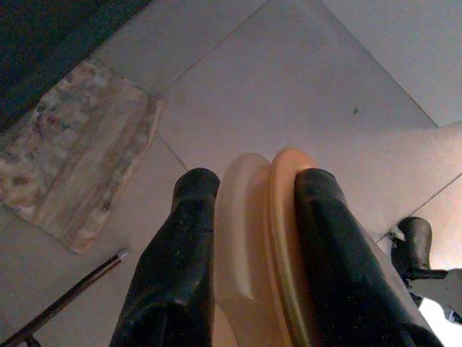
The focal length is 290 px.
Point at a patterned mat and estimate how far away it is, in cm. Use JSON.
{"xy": [80, 165], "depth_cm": 61.3}
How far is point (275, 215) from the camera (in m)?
0.071
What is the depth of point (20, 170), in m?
0.611
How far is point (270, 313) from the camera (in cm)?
6.2
